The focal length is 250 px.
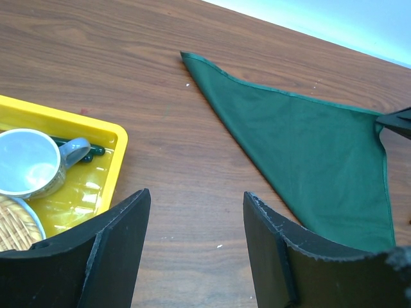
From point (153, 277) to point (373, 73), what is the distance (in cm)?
68.0

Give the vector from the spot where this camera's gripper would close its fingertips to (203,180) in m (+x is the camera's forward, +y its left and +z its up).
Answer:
(0.249, 0.002, -0.015)

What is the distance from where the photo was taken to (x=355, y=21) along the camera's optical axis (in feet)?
1.922

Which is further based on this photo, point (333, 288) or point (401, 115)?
point (401, 115)

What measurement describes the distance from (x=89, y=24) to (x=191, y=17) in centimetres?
18.7

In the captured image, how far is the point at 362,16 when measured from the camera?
57.2cm

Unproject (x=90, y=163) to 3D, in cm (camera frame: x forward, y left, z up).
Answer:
(34.6, 16.5, -1.1)

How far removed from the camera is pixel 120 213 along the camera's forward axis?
10.5 centimetres

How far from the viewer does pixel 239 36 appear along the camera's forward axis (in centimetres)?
51.3

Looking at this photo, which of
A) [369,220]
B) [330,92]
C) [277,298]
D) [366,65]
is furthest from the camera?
[366,65]

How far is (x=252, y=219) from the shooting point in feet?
0.391

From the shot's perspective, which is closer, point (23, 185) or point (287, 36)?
point (23, 185)

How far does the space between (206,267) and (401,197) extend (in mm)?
454

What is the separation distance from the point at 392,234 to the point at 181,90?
49.7 cm

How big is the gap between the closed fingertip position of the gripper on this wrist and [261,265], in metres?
0.059

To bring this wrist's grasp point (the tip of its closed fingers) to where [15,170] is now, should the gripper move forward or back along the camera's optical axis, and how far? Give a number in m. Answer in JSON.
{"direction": "forward", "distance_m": 0.117}

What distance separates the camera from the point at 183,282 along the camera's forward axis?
34.5 centimetres

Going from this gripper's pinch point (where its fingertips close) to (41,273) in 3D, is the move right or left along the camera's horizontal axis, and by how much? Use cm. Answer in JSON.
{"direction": "left", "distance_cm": 2.7}

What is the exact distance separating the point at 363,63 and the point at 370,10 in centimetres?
11.9

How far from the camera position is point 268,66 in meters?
0.513

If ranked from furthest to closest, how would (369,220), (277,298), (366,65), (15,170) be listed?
1. (366,65)
2. (369,220)
3. (15,170)
4. (277,298)

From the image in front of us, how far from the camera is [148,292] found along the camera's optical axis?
32.8 cm

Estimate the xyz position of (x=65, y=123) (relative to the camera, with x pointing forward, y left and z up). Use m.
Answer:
(0.300, 0.175, 0.040)

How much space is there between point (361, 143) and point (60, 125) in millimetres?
561

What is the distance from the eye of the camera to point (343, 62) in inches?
23.55

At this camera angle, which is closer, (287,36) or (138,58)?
(138,58)

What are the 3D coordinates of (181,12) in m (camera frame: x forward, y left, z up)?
(0.482, 0.056, 0.279)
